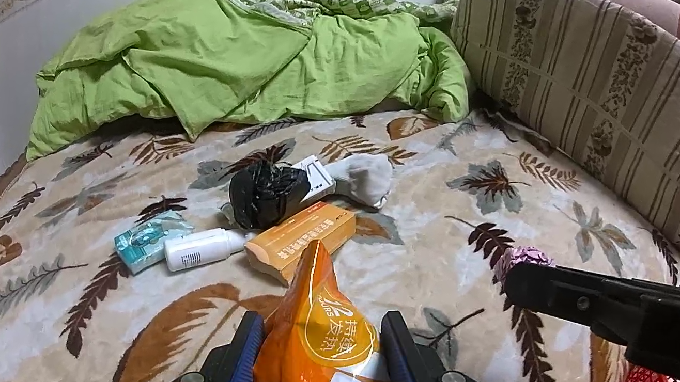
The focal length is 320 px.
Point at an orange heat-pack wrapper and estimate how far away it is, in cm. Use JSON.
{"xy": [320, 348], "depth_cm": 9.3}
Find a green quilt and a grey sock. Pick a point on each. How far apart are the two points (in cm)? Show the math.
Green quilt: at (242, 69), depth ≈ 52.7 cm
Grey sock: at (366, 180), depth ≈ 34.1 cm
Difference across the image ≈ 32.4 cm
Depth difference = 52.7 − 34.1 = 18.6 cm
Total distance = √(difference across the image² + depth difference²) = √(32.4² + 18.6²) = 37.4 cm
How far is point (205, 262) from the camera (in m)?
0.276
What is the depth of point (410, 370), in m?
0.080
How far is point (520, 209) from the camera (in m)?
0.359
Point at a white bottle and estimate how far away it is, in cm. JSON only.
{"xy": [203, 250], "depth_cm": 27.0}
